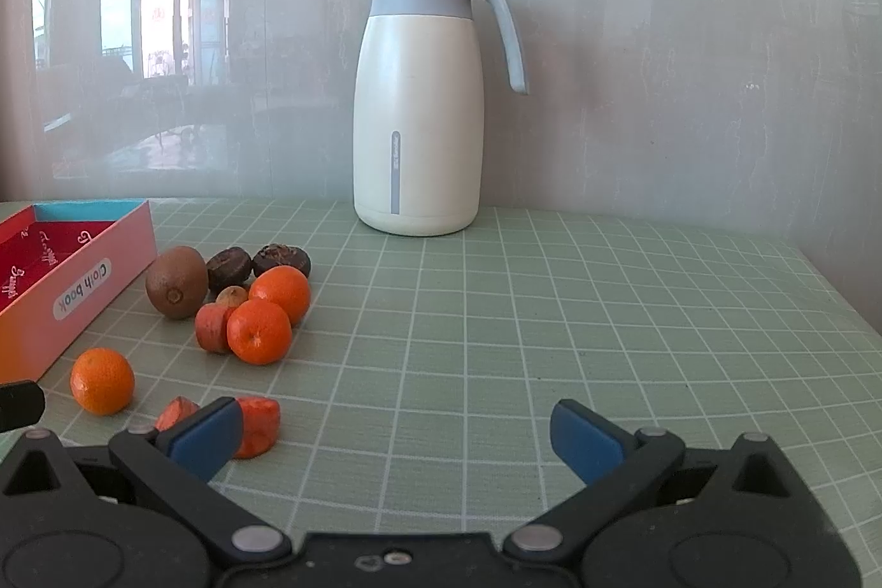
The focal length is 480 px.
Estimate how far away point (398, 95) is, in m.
0.398
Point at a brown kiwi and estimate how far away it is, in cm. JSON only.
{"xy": [177, 276], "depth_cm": 30.5}
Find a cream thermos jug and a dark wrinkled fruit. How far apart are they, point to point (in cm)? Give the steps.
Cream thermos jug: at (418, 106), depth ≈ 39.9 cm
Dark wrinkled fruit: at (276, 250), depth ≈ 36.0 cm
Offset across the image ≈ 17.2 cm
Depth offset = 39.9 − 36.0 = 3.9 cm
Distance = √(offset across the image² + depth offset²) = √(17.2² + 3.9²) = 17.6 cm
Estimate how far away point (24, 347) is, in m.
0.243
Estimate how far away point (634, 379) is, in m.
0.272
